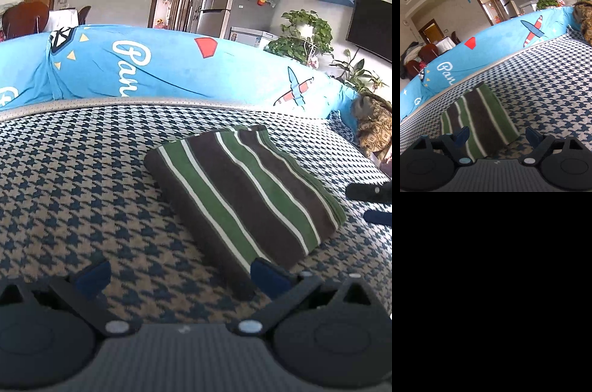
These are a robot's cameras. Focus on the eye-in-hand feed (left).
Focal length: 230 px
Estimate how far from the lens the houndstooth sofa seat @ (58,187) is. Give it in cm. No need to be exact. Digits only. 23
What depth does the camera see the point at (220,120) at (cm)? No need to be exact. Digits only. 45
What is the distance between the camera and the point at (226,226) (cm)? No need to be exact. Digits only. 22
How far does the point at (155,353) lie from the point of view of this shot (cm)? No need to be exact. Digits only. 5
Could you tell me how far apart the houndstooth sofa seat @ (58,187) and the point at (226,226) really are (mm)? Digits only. 198
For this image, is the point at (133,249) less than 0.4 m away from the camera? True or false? True
